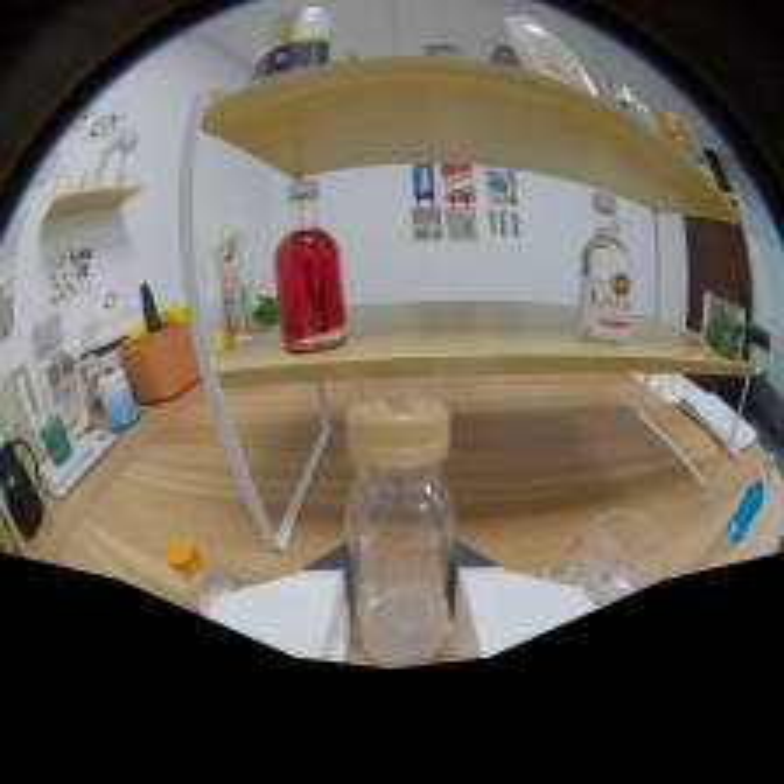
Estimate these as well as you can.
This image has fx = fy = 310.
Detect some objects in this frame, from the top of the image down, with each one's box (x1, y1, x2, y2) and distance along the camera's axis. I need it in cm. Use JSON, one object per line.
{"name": "red liquor bottle", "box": [276, 178, 346, 354], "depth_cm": 14.6}
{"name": "clear liquor bottle", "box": [578, 192, 634, 346], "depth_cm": 13.4}
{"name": "orange basket", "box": [119, 322, 200, 402], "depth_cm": 49.0}
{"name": "bottle with orange cap", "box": [164, 539, 242, 612], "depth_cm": 11.0}

